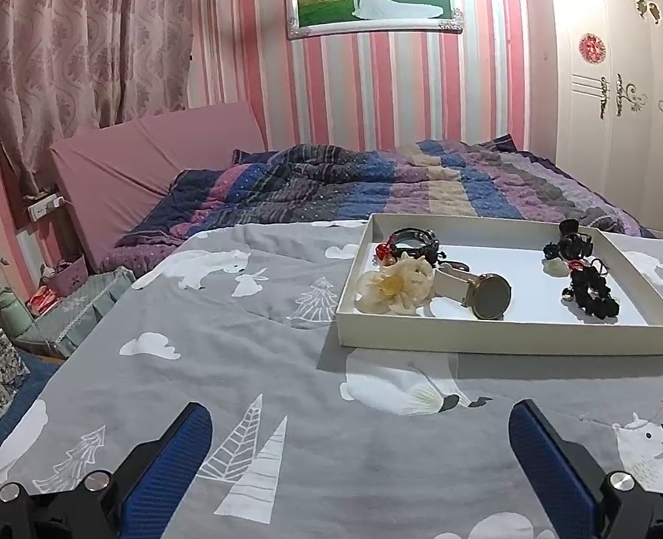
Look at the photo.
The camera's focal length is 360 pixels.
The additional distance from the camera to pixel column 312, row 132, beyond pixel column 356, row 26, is 0.50 metres.
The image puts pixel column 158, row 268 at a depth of 0.48 metres.
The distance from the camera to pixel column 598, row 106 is 1.74 metres.
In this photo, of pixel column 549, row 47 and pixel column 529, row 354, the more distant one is pixel column 549, row 47.
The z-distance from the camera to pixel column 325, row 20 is 2.39 metres.
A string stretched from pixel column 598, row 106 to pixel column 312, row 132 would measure 2.20 metres.
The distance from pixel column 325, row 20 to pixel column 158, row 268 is 2.75 metres.
